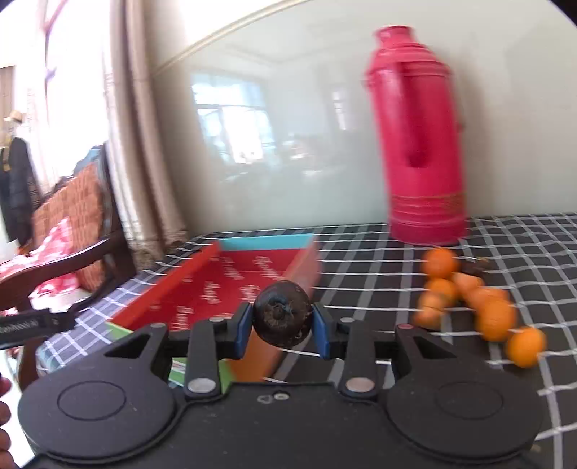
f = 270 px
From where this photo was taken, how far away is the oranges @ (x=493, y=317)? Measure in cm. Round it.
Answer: 16 cm
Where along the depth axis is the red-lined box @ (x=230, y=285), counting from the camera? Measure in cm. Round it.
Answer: 38 cm
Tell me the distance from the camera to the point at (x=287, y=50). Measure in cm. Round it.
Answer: 47 cm
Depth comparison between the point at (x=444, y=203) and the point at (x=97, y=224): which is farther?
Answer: The point at (x=97, y=224)
